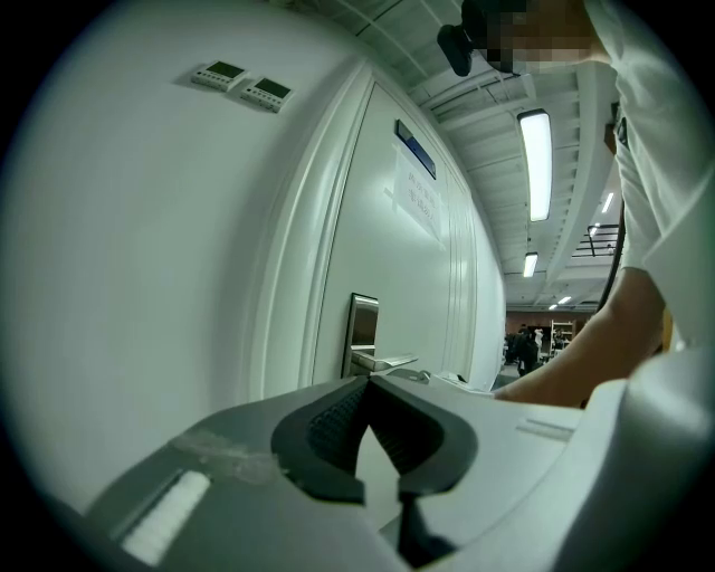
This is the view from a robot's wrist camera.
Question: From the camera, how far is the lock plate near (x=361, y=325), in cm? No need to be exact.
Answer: 33 cm, roughly.

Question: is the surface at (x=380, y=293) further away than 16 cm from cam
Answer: Yes

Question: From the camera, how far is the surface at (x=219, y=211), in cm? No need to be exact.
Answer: 17 cm from the camera.

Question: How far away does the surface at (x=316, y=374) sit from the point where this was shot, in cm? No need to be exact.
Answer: Estimated at 27 cm.

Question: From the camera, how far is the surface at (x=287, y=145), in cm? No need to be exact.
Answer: That's 23 cm.

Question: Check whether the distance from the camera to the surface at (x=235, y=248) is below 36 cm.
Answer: Yes

